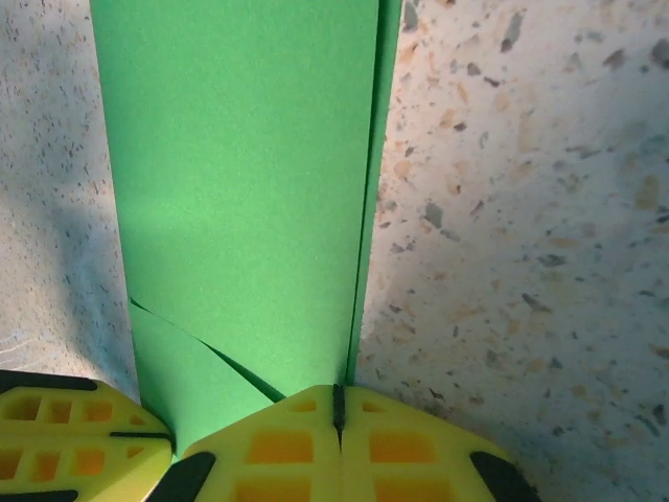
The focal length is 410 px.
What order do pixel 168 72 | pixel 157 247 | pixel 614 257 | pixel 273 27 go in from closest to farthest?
1. pixel 614 257
2. pixel 273 27
3. pixel 168 72
4. pixel 157 247

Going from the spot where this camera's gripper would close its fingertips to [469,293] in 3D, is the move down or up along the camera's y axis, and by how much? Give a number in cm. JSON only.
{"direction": "up", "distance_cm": 2.8}

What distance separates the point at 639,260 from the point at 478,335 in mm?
26

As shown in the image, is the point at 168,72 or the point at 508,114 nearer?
the point at 508,114

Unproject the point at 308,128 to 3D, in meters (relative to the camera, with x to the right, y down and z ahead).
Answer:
(-0.005, -0.025, 0.082)

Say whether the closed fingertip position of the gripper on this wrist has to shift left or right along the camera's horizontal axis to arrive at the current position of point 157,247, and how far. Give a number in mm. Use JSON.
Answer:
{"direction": "left", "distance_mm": 59}

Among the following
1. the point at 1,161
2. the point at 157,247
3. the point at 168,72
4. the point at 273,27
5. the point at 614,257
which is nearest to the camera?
the point at 614,257

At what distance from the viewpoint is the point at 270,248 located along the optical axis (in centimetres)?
9.8

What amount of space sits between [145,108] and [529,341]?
4.47 inches

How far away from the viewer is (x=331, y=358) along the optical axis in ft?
0.307

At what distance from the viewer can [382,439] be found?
0.070 metres

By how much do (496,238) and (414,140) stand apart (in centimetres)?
2.1

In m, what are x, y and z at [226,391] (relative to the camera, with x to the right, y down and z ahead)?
(-0.034, 0.043, 0.127)

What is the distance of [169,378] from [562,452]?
0.129 metres

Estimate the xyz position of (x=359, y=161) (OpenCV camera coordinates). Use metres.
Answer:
(0.004, -0.017, 0.076)

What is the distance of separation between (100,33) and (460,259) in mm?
124

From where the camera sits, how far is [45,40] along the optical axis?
0.473 ft

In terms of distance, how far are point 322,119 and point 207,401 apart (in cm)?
10.3

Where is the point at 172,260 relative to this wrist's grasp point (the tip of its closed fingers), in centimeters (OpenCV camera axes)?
(-5.2, -3.3, 3.4)

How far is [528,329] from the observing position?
6.4cm

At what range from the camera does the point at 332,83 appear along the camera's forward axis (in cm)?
7.5

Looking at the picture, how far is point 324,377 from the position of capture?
9.7 cm

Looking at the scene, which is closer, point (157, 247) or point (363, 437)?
point (363, 437)

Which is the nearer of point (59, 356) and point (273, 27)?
point (273, 27)

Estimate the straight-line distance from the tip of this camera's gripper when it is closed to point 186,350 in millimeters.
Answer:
68

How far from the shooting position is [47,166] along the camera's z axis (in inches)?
6.81

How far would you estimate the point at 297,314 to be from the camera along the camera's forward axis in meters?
0.097
